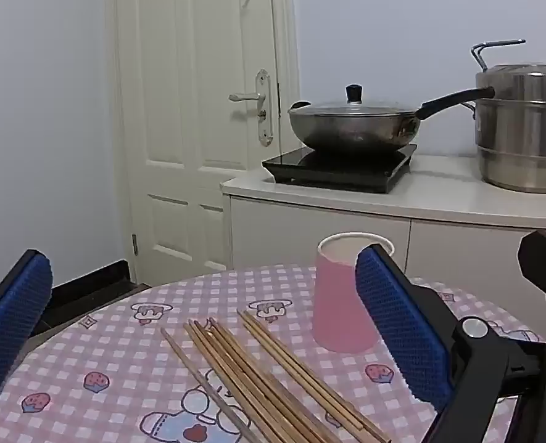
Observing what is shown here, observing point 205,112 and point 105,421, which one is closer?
point 105,421

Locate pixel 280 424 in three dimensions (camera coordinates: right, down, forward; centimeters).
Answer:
(1.3, 17.4, 29.4)

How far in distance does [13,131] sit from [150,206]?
2.309ft

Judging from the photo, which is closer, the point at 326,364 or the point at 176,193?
the point at 326,364

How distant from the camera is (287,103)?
3.918ft

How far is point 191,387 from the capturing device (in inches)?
13.35

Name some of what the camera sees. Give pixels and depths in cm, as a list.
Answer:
- thin wooden chopsticks (264, 392): 33.3 cm

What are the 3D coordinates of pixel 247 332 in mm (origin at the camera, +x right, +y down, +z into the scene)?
(-25, 129, 429)

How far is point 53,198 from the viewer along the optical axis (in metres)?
1.482

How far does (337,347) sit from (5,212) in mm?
1465

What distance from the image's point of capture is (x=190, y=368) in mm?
361

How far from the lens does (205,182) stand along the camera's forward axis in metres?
1.476

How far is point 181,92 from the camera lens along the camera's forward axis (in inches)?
55.17

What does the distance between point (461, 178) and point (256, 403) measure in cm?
66.7

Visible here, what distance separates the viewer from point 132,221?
70.30 inches

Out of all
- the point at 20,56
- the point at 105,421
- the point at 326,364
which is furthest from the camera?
the point at 20,56

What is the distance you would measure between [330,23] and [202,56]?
1.709ft

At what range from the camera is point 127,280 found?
75.19 inches
